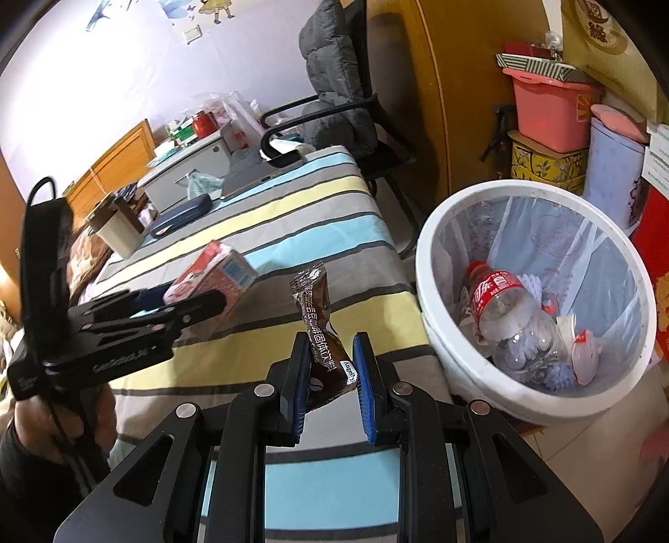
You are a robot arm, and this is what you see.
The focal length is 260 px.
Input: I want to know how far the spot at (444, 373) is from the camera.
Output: That's 13.5 centimeters.
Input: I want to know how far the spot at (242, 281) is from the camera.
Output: That's 19.2 centimeters.
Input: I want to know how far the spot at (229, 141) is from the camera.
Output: That's 81.2 centimeters.
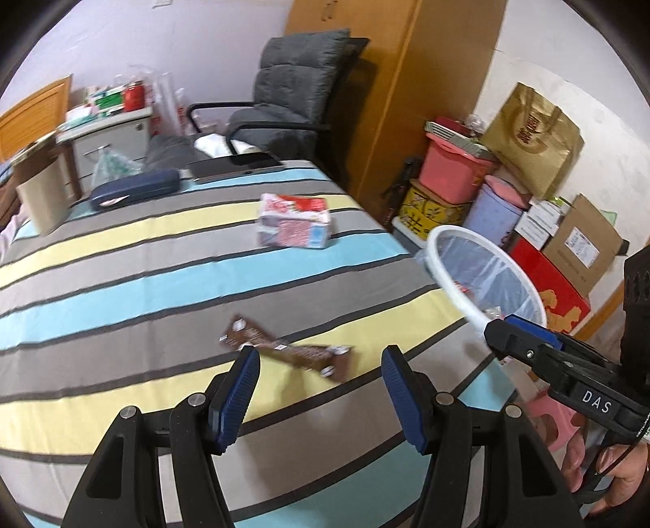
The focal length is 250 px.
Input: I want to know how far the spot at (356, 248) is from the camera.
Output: That's 27.4 centimeters.
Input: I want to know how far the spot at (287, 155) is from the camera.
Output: That's 56.2 centimeters.
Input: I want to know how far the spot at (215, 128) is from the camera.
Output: That's 89.8 centimeters.
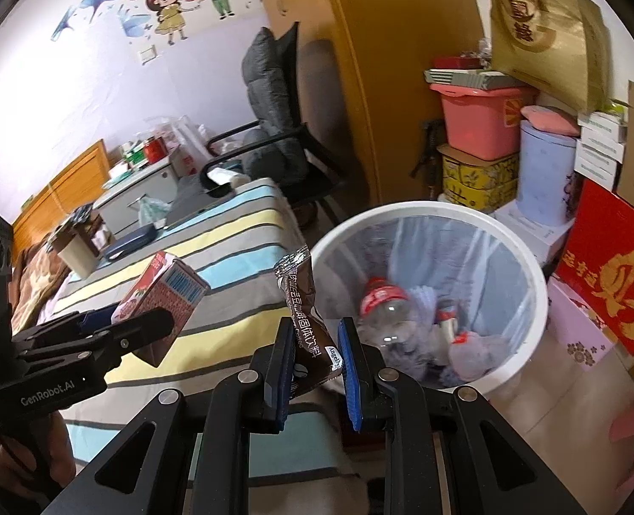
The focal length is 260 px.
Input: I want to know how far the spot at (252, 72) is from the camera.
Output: That's 53.9 centimeters.
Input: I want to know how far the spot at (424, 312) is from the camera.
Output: That's 27.3 centimeters.
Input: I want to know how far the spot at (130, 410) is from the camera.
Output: That's 17.3 centimeters.
